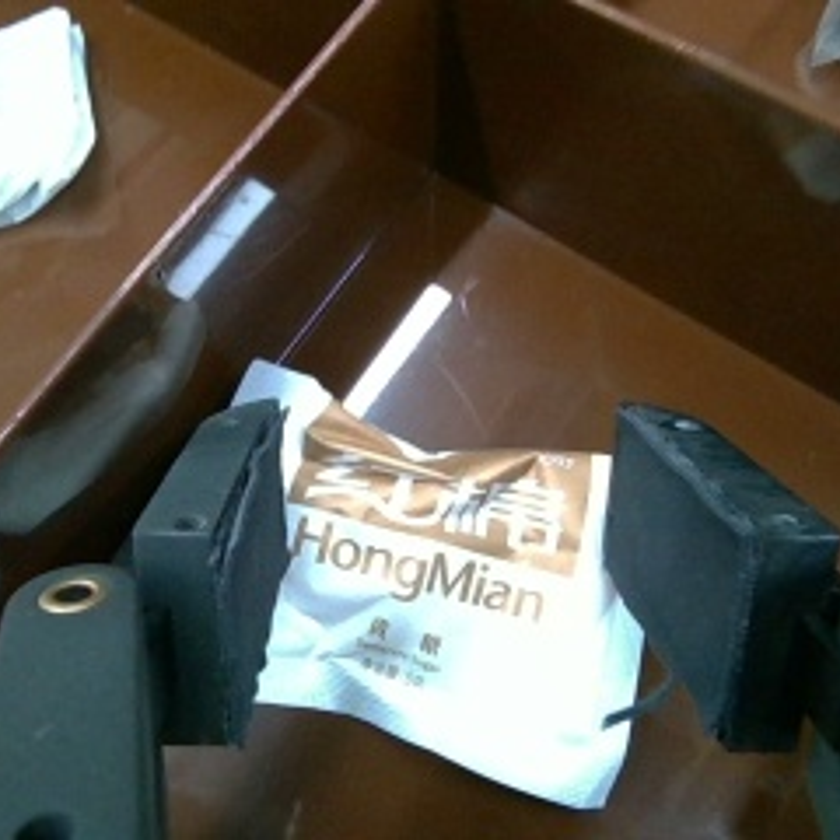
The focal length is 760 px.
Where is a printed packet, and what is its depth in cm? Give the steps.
Position in the image: (460, 638)
Edges: (388, 731), (464, 454)
Span in the image = √((464 − 388)² + (731 − 454)²) = 287 px
True span ≈ 4.0 cm
Depth = focal length × true span ÷ span in the image = 760 × 4.0 ÷ 287 = 10.6 cm
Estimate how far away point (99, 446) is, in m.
0.09
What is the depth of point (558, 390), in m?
0.12
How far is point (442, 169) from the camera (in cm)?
13.2
